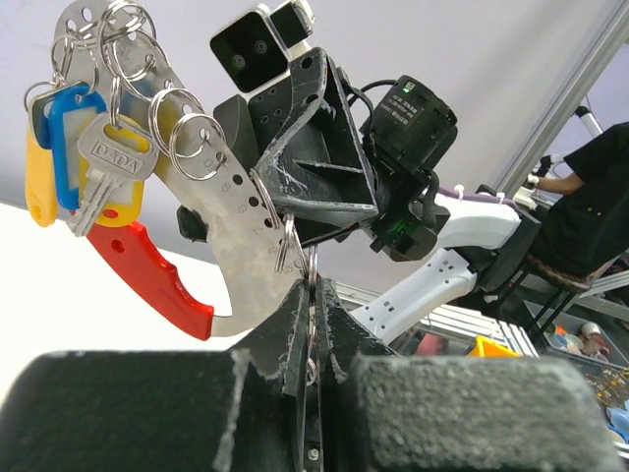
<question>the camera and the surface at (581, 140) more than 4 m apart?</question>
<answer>Nope.</answer>
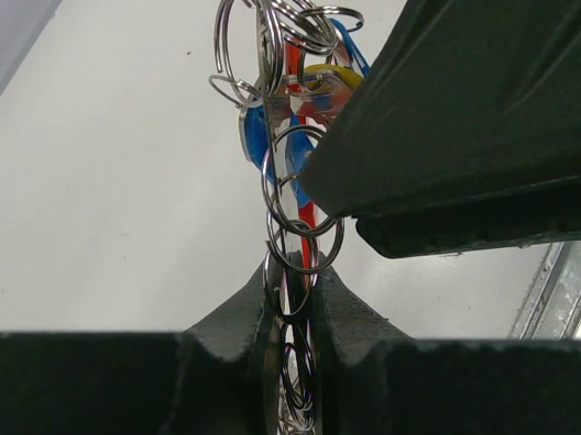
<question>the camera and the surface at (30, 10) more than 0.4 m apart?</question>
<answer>Yep.</answer>
